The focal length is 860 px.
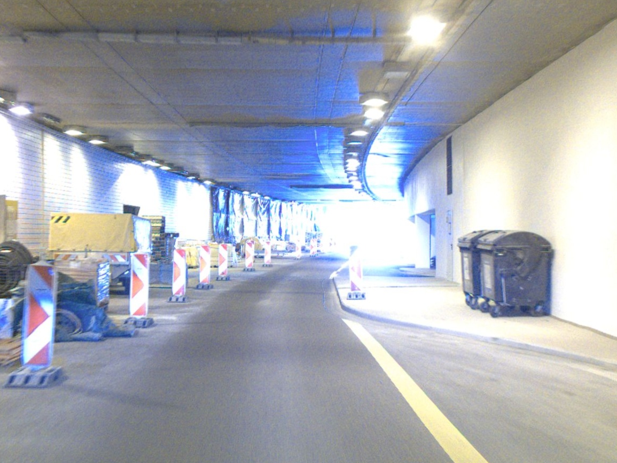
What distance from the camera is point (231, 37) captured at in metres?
13.1

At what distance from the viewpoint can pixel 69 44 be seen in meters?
13.9

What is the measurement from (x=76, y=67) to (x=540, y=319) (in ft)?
30.9

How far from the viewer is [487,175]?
20998mm

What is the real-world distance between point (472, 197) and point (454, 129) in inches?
118

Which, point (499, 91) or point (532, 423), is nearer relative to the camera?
point (532, 423)

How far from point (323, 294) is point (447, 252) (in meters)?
6.01

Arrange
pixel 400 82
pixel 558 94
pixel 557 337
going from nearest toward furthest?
1. pixel 557 337
2. pixel 558 94
3. pixel 400 82

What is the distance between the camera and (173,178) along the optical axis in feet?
140

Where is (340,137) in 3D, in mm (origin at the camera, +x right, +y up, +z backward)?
(992, 2806, -27092)

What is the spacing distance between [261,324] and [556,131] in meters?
6.05

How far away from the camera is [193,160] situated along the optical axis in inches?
1430

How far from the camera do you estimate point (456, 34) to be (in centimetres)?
1328

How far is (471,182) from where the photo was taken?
75.4 feet

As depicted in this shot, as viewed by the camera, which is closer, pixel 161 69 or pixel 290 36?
pixel 290 36

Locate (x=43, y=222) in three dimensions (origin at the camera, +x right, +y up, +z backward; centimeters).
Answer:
(-743, 23, -2384)

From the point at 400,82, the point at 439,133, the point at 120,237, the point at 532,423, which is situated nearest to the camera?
the point at 532,423

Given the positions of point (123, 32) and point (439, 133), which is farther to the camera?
point (439, 133)

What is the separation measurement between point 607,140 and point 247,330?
6.17 meters

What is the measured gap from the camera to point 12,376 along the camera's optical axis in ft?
30.0

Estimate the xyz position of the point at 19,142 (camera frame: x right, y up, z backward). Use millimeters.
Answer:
(-7429, 2181, -21847)

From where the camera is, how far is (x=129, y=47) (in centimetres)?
1416

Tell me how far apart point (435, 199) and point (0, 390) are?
2322 cm
